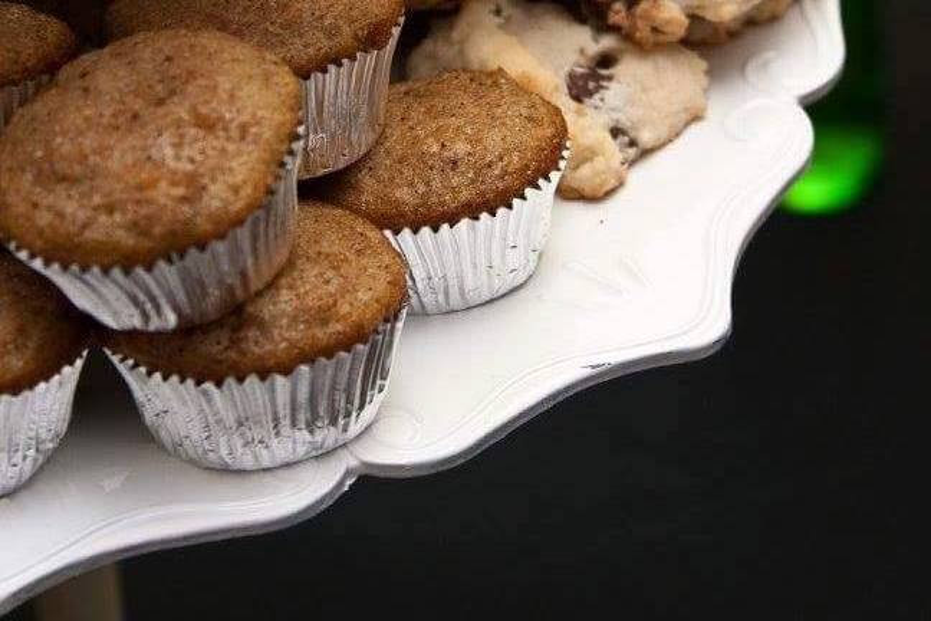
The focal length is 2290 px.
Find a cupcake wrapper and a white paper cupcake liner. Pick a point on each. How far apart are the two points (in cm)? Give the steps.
Cupcake wrapper: at (188, 270), depth ≈ 47.9 cm
White paper cupcake liner: at (266, 406), depth ≈ 50.8 cm
Offset in the image plane ≈ 3.3 cm
Depth offset = 50.8 - 47.9 = 2.9 cm
Distance = √(offset in the image plane² + depth offset²) = √(3.3² + 2.9²) = 4.4 cm
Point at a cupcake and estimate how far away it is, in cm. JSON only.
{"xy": [278, 355], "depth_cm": 49.7}
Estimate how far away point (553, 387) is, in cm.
53.1
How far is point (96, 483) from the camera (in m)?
0.515
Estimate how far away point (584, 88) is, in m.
0.596
